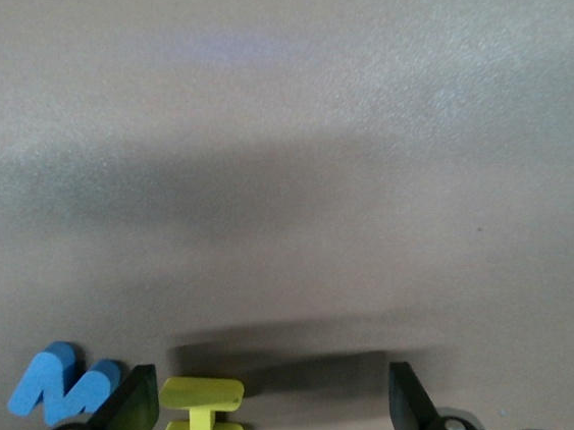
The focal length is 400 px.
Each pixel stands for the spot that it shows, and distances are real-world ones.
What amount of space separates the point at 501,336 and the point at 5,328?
0.190m

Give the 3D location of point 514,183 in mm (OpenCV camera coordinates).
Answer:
(79, -11, 134)

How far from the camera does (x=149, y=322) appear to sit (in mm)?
150

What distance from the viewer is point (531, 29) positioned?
12.4 centimetres

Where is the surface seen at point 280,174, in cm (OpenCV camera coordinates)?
(-0.2, -1.4, 13.7)

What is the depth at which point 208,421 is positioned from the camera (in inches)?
5.86

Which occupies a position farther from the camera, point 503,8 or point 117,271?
point 117,271

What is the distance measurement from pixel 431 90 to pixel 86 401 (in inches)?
6.64

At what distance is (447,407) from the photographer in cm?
15.1

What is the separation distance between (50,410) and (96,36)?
137mm

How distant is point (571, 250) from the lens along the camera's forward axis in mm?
137

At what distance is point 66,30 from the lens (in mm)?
131

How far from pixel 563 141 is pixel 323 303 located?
10.0cm

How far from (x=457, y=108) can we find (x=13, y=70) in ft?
0.486

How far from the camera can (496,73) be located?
0.418 feet

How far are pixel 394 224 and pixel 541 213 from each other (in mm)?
52

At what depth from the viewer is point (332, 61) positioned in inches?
5.08

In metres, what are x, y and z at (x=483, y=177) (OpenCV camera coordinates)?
(0.068, -0.013, 0.134)

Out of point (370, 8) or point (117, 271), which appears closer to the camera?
point (370, 8)

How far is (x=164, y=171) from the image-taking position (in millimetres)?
139
